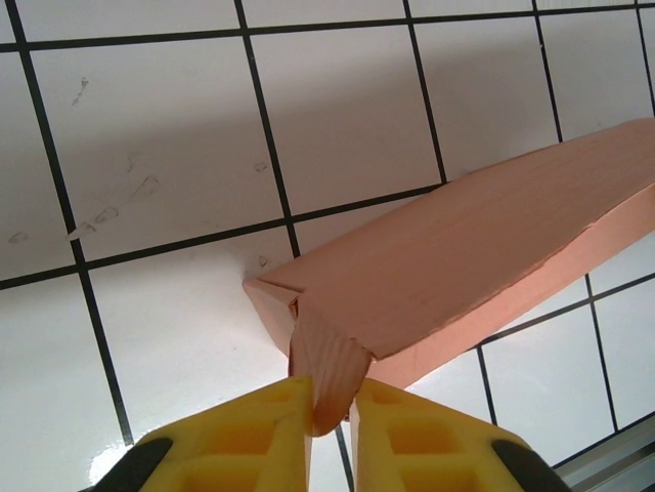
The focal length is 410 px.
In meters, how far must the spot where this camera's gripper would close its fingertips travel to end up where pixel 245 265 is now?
0.123

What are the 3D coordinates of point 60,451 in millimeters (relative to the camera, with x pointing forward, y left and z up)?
(179, 118, -91)

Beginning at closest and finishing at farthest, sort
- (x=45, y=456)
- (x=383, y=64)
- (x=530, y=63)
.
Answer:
(x=45, y=456)
(x=383, y=64)
(x=530, y=63)

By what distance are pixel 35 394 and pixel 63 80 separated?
0.461ft

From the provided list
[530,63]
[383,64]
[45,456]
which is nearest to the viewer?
[45,456]

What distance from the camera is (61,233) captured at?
18.1cm

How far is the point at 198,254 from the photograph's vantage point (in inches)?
7.85

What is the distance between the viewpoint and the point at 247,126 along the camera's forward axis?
208mm

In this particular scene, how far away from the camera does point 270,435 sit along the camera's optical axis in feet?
0.229

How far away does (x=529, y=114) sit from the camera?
0.878 feet

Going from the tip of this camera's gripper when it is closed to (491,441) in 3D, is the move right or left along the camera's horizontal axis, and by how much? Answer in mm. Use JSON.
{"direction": "right", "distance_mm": 25}

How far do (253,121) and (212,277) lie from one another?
0.082 metres

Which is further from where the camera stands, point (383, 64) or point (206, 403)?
point (383, 64)

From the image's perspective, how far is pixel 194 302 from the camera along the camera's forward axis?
0.650ft

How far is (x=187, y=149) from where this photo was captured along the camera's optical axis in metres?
0.199

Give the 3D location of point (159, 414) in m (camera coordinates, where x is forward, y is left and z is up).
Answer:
(0.192, 0.079, -0.079)

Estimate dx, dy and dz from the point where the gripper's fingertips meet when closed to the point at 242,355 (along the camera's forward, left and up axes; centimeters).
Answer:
(11.1, 4.4, -2.0)

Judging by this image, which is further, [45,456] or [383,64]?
[383,64]

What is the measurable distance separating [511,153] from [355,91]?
0.113m

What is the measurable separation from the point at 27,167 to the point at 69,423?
115mm

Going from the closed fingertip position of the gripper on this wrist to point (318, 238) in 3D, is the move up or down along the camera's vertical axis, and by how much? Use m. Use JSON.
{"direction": "up", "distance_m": 0.040}

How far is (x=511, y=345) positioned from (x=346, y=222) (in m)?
0.136

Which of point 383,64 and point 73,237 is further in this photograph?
point 383,64

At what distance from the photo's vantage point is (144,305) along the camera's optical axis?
0.191m

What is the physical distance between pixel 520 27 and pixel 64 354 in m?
0.325

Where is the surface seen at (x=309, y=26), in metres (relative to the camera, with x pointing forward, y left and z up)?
(0.220, 0.009, 0.121)

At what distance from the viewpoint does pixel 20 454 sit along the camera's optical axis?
6.86 inches
